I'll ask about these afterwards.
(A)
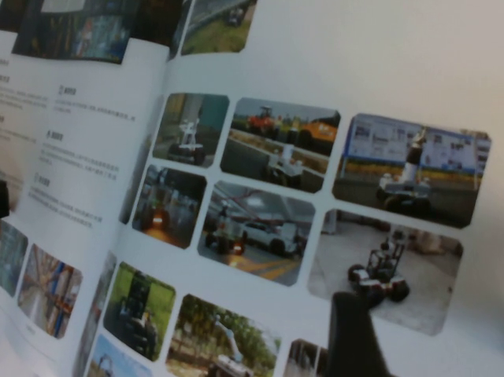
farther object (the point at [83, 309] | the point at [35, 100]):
point at [35, 100]
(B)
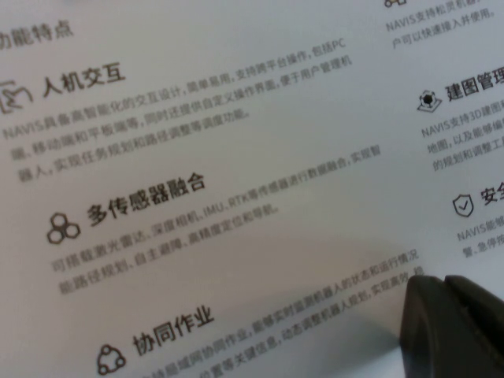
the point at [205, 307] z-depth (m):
0.114
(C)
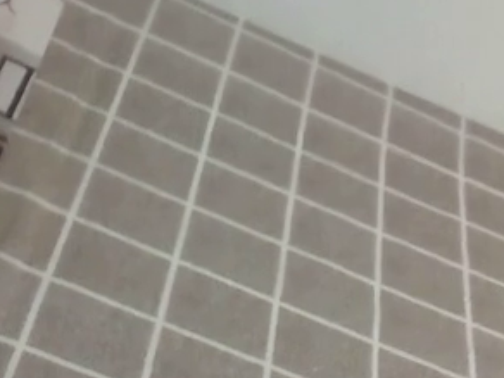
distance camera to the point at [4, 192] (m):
0.411
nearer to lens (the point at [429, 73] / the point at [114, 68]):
point at [114, 68]
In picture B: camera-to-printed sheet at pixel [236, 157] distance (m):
0.119
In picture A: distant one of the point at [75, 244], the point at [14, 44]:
point at [14, 44]
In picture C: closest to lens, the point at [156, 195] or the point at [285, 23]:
point at [156, 195]
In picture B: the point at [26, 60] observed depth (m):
0.110
